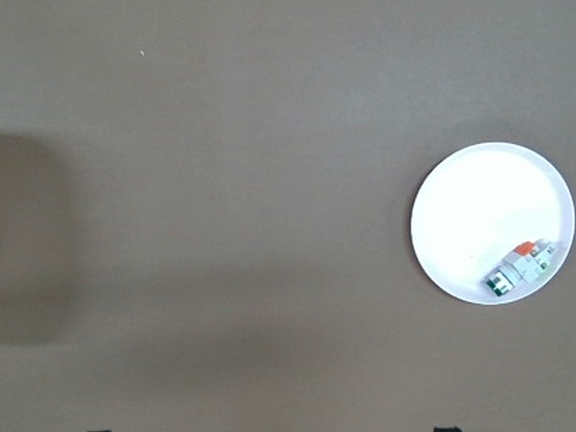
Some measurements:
What's the range from the camera to pixel <340, 371> in millimetres? Spell it out.
Answer:
six hundred forty-six millimetres
Give me the depth of pixel <452, 195>. Measure in millimetres. Spell it out.
Answer:
six hundred eighteen millimetres
What's the camera depth reading for pixel <186, 301> in millimetres? Spell it out.
Answer:
six hundred fifty-three millimetres
What is the depth value of pixel <23, 83> in millimetres? Spell it out.
Answer:
six hundred forty-eight millimetres
Estimate the true distance between pixel <371, 379> and pixel <340, 371>. Measure in millimetres. Spell it out.
Answer:
thirty-nine millimetres
Pixel <186, 301> from pixel <462, 378>, distance in millimetres? Spell it out.
Answer:
three hundred forty-five millimetres
